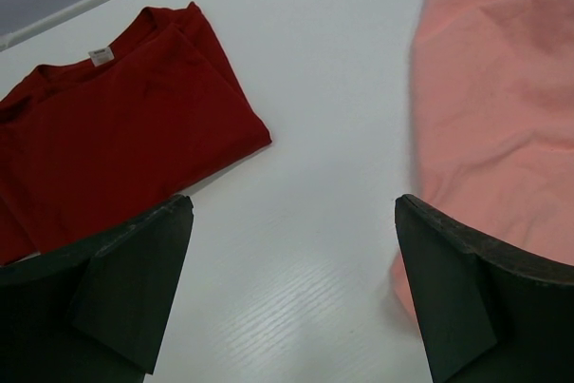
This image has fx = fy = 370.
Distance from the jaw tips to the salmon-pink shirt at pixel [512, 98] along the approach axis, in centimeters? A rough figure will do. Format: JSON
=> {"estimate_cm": 21}
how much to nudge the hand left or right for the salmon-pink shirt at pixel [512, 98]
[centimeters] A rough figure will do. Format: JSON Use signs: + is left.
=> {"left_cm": -22}
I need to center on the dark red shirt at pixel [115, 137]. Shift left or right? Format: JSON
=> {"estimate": "left"}
